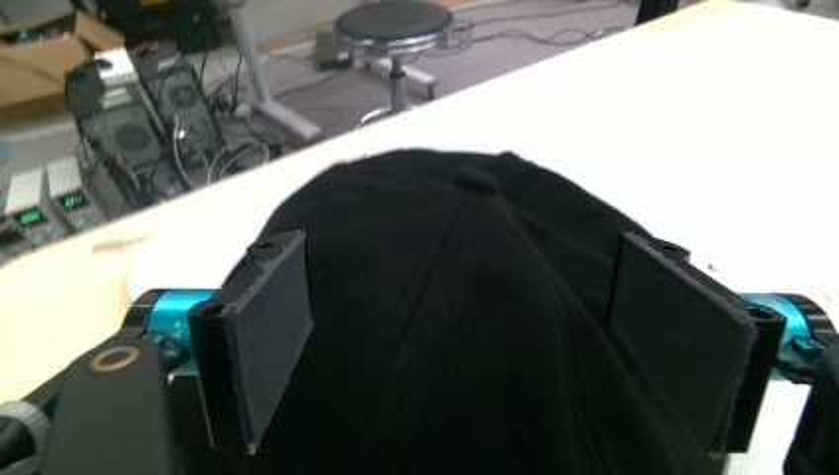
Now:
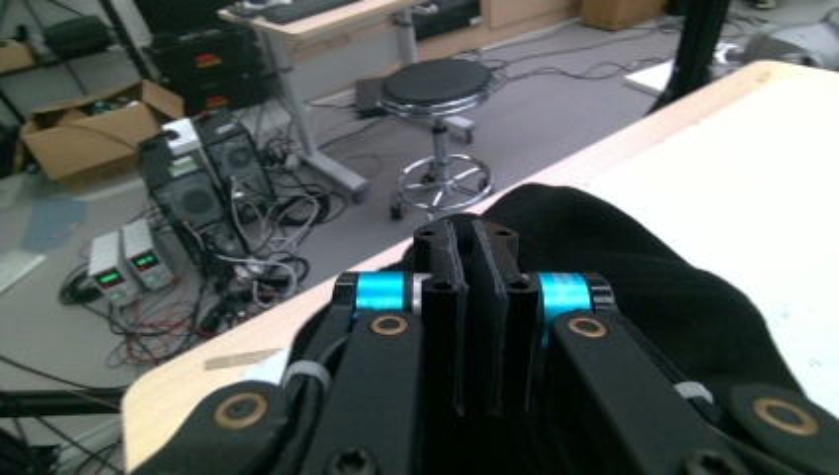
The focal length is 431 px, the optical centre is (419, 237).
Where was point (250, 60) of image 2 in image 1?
[201, 4]
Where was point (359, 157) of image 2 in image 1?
[316, 109]
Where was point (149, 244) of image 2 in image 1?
[77, 183]
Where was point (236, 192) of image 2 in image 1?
[178, 133]
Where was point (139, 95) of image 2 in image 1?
[72, 28]
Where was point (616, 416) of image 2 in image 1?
on the gripper
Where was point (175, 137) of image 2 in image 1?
[107, 67]
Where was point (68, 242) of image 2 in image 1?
out of view
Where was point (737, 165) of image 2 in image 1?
[684, 78]
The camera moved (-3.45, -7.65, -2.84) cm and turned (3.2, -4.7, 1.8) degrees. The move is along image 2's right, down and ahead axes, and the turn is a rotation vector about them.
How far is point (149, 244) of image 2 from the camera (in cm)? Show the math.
Same point in image 1: (77, 183)
Lens distortion: small
Corrected for the turn = (77, 183) rotated by (-3.2, 4.7, -1.8) degrees = (132, 219)
Disparity in y = 219 − 244 = -25 px
Pixels from centre = 219 − 237 = -18 px
Depth = (focal length × move down − pixels from centre × move ahead) / disparity = (431 × (-7.65) − (-18) × (-2.84)) / (-25) = (-3297.15 − 51.12) / (-25) = -3348.27 / (-25) = 133.9 cm
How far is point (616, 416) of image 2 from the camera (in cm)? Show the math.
Same point in image 1: it moves with the camera, so can't triangulate
Estimated depth ≈ 5.2 cm
